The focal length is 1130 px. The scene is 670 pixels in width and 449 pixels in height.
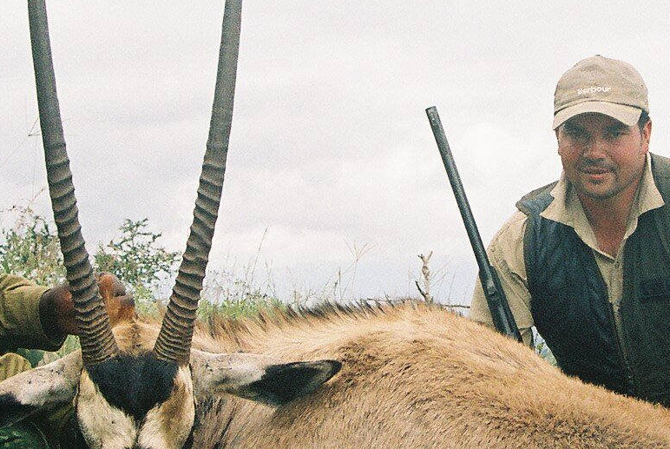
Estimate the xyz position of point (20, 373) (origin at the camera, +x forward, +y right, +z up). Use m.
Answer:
(4.23, -1.15, -0.55)

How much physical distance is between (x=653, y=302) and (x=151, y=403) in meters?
3.07

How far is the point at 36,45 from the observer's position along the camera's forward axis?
4.20m

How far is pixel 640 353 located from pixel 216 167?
2880 millimetres

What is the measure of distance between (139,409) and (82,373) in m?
0.30

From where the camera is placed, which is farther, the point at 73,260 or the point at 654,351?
the point at 654,351

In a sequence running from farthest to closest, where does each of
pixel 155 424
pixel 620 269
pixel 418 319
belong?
1. pixel 620 269
2. pixel 418 319
3. pixel 155 424

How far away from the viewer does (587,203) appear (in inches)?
238

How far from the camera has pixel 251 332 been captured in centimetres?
480

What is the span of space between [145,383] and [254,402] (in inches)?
21.2

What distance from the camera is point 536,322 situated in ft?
21.3

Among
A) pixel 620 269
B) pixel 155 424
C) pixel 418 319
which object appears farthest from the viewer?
pixel 620 269

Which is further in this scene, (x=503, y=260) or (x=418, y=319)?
(x=503, y=260)

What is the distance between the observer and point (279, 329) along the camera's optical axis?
4.84m

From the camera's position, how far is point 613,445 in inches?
152

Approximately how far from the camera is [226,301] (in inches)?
363

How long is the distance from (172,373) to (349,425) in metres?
0.66

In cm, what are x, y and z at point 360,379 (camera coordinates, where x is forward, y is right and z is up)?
(424, 10, -58)

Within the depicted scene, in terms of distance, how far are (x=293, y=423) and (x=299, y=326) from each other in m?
0.71

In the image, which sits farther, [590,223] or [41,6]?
[590,223]

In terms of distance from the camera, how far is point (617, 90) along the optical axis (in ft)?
19.0

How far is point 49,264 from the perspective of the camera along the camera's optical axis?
28.3 ft

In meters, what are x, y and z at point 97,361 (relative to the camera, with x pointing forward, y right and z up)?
(4.05, -0.83, -0.48)
